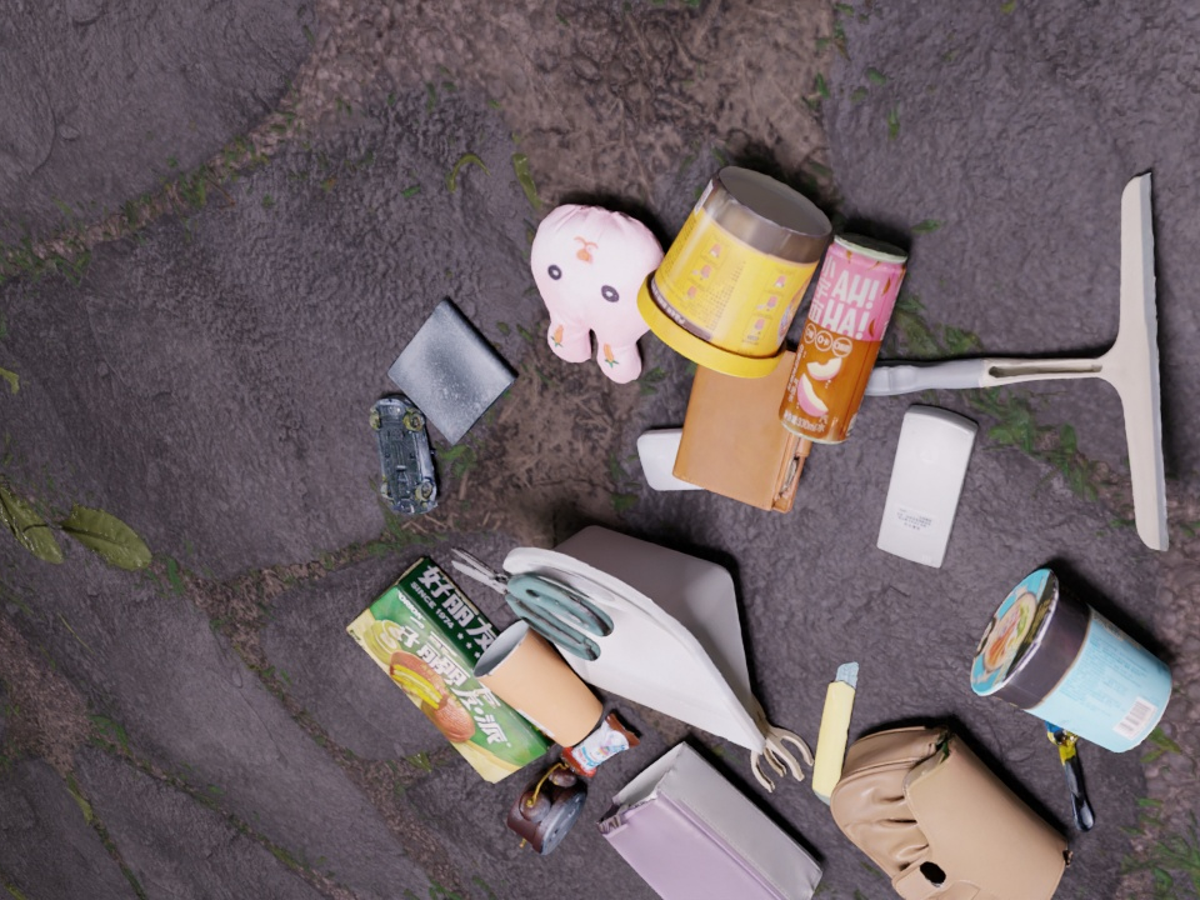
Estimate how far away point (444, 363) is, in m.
1.054
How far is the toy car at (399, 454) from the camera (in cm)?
112.6
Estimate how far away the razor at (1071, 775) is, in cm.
97.3
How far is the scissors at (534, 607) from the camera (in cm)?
101.6
